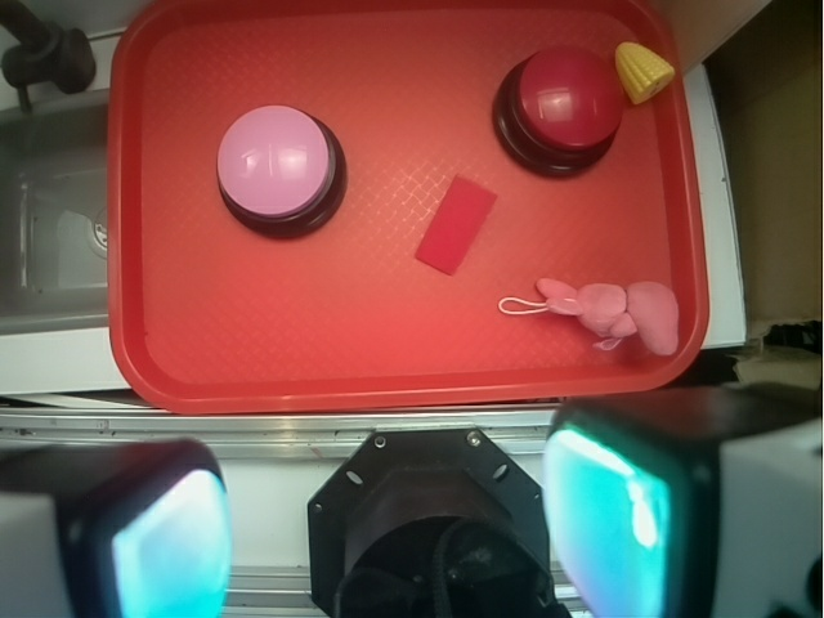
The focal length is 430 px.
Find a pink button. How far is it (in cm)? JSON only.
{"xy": [276, 162], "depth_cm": 26.5}
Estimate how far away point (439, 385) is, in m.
0.286
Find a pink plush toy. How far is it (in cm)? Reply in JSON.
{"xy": [612, 312], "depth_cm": 26.5}
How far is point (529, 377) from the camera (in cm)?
28.9
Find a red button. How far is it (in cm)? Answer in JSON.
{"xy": [560, 103], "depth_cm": 26.5}
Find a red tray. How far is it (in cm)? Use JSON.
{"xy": [168, 374], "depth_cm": 29.0}
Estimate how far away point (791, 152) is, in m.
0.264
